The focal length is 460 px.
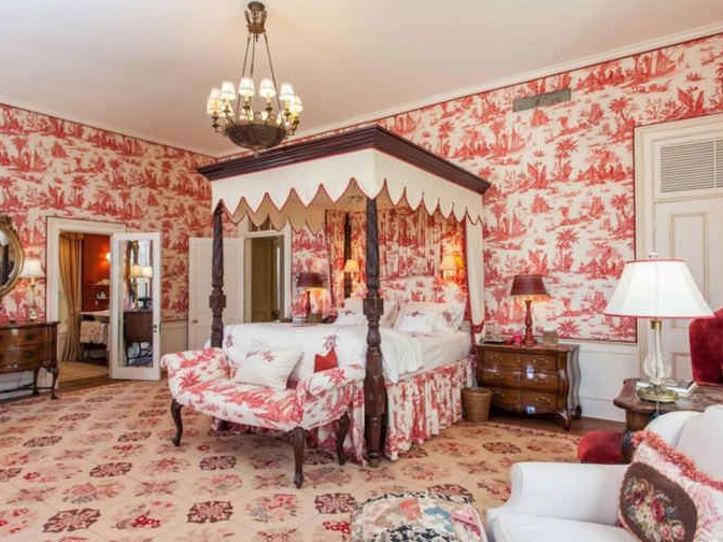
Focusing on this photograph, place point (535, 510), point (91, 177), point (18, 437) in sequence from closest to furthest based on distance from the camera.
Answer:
point (535, 510)
point (18, 437)
point (91, 177)

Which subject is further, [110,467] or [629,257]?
[629,257]

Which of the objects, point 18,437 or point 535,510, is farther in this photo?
point 18,437

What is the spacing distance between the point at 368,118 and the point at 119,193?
3570 mm

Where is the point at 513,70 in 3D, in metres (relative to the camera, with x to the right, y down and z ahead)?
(1.55, -2.04, 4.65)

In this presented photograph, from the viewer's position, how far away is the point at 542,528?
5.10ft

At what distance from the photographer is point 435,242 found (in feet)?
17.3

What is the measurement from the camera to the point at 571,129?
4.49 metres

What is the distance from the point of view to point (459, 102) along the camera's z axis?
518 centimetres

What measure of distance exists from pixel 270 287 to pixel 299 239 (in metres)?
2.17

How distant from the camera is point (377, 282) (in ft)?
10.9

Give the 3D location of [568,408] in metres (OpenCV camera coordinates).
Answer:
(1.82, 1.21, 4.01)

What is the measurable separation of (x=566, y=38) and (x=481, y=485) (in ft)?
12.3

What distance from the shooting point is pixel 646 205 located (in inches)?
162

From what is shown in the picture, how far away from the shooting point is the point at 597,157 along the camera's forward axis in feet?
14.3

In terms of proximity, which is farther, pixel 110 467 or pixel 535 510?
pixel 110 467

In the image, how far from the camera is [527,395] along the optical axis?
414cm

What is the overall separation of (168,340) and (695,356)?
20.8ft

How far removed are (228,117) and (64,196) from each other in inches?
146

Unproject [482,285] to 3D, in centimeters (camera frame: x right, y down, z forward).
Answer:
(128, 15, 482)

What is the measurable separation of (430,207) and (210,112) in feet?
6.21

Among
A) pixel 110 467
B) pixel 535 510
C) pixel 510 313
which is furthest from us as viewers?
pixel 510 313

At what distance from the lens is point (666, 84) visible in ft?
13.4
